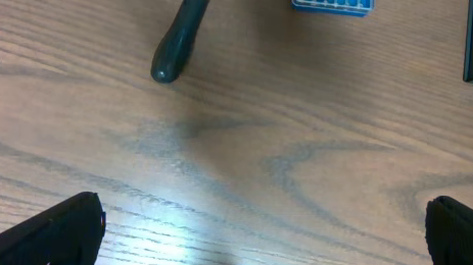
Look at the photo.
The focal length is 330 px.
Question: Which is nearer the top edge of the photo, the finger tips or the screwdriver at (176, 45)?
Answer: the screwdriver at (176, 45)

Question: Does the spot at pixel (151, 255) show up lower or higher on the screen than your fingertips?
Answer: lower

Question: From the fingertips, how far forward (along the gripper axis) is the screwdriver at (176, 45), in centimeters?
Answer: roughly 17.1 centimeters

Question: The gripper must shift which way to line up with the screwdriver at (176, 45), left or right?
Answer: left

